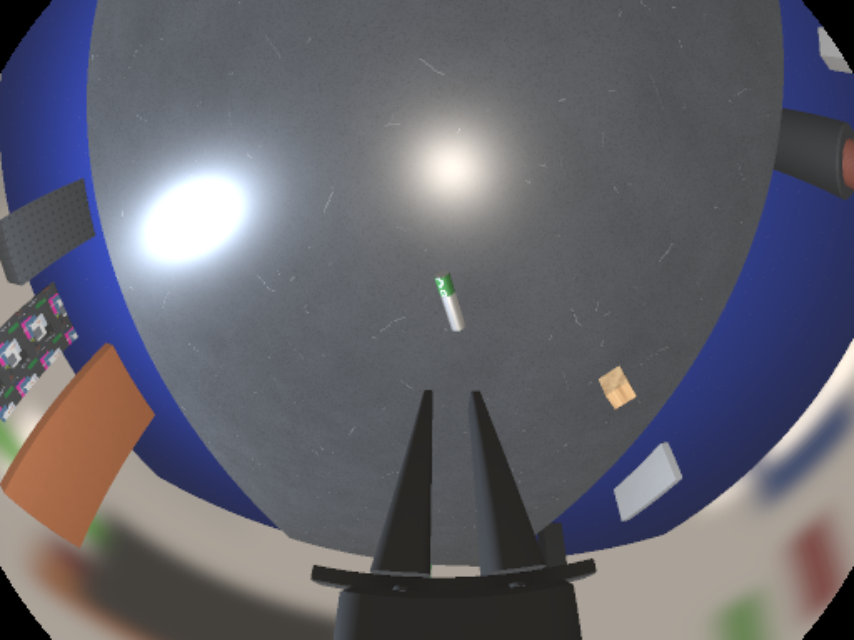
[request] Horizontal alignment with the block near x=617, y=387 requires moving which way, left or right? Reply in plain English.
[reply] The answer is right.
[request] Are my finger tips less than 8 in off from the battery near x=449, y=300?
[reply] Yes
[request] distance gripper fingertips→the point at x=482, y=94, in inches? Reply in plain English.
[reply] Distance is 7 in.
